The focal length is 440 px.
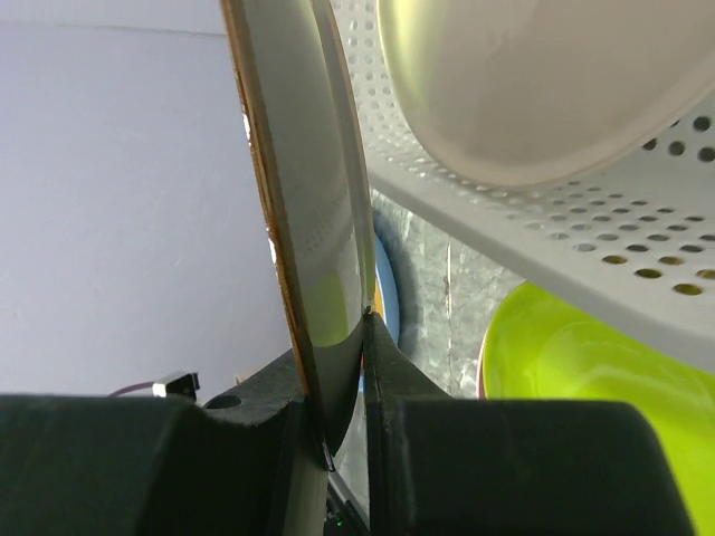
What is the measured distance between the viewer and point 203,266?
0.775 m

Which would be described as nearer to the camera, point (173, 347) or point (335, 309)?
point (335, 309)

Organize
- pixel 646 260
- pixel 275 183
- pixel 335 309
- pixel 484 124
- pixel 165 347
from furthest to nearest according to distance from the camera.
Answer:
pixel 165 347
pixel 484 124
pixel 646 260
pixel 335 309
pixel 275 183

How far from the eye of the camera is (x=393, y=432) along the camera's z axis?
0.033 m

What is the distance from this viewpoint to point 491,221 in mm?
173

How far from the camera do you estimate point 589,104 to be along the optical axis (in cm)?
14.9

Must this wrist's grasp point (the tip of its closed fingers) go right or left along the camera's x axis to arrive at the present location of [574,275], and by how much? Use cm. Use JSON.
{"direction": "right", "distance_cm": 6.9}

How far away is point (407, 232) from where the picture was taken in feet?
1.276

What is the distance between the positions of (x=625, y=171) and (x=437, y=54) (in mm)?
104

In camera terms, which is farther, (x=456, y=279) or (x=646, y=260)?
(x=456, y=279)

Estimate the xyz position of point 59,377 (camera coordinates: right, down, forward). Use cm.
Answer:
(-49.8, 18.2, 70.5)

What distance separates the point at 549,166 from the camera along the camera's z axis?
168mm

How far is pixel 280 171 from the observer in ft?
0.223

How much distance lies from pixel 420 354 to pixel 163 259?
537 millimetres

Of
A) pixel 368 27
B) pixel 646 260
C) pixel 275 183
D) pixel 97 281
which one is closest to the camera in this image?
pixel 275 183

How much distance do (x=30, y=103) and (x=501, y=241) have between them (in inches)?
30.21

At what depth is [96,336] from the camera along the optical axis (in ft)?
2.363

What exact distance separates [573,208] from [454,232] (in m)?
0.048

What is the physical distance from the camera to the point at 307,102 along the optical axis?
8.1 centimetres

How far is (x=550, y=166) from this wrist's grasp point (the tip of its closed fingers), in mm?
97

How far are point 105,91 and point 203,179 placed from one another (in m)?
0.194

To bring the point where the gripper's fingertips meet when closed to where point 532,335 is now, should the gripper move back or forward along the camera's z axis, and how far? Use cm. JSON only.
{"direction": "forward", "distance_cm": 7.3}

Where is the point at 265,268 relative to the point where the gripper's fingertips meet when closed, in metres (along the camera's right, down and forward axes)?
(-0.183, -0.013, 0.671)

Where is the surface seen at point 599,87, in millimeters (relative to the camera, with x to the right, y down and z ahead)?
(78, -59, 145)

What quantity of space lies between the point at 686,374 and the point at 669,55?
112 millimetres

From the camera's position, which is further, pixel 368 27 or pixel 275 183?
pixel 368 27

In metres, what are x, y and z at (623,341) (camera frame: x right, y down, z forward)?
(0.108, 0.032, 0.183)
